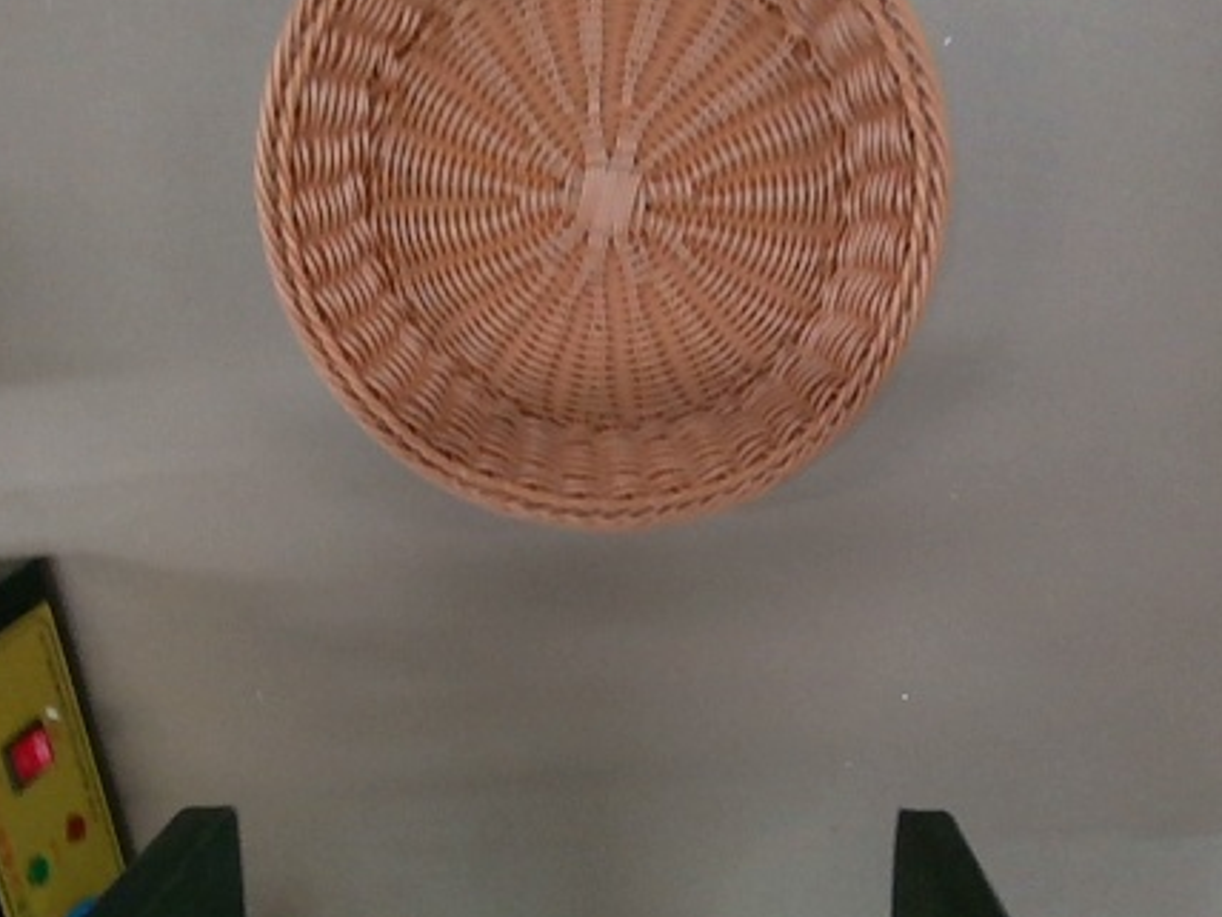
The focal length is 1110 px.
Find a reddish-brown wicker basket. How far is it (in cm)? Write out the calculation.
Pixel: (603, 144)
Opposite edges: (263, 107), (940, 230)
Apparent span = √((940 - 263)² + (230 - 107)²) = 688 px
Actual span ≈ 28.8 cm
Depth = focal length × actual span / apparent span = 1110 × 28.8 / 688 = 46.5 cm
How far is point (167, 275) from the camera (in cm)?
53.6
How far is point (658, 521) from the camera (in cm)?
51.0
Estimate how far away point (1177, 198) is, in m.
0.513
